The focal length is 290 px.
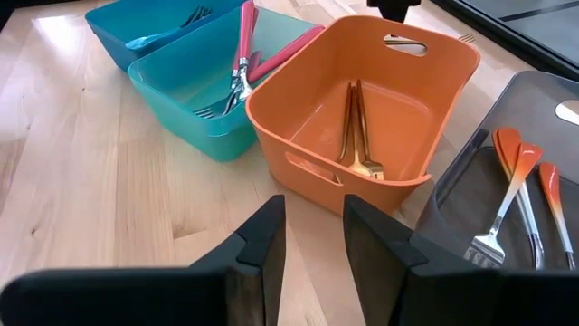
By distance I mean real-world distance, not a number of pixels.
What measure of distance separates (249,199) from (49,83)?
32.7 centimetres

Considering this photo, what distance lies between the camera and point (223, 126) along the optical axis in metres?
0.249

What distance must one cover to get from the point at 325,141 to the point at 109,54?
347 millimetres

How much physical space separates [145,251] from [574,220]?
35.0 centimetres

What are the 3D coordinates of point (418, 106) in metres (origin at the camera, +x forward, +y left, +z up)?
(0.329, -0.146, 0.063)

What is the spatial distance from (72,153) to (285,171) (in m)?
0.228

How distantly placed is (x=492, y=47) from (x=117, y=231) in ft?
1.708

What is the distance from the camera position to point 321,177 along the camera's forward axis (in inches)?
8.24

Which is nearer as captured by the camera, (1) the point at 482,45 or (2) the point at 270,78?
(2) the point at 270,78

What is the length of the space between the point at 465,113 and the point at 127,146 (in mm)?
372

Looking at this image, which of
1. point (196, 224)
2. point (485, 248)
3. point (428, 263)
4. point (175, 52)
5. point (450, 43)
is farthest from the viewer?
point (175, 52)

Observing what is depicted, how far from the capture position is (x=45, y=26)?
477 millimetres

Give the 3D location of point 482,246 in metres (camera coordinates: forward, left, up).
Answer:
(0.210, -0.140, -0.061)

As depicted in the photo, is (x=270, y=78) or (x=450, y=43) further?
(x=450, y=43)

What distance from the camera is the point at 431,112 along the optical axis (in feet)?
1.040

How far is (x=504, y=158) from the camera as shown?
10.24 inches

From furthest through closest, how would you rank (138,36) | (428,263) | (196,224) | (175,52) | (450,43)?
(138,36) → (175,52) → (450,43) → (196,224) → (428,263)

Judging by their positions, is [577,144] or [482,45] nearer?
[577,144]

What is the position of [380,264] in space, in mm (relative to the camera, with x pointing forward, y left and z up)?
(76, -24, -27)

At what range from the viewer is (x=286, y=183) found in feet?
0.836

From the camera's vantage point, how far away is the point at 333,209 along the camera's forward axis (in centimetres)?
24.1

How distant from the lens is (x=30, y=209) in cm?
25.6

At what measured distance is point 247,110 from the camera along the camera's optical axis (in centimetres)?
21.4
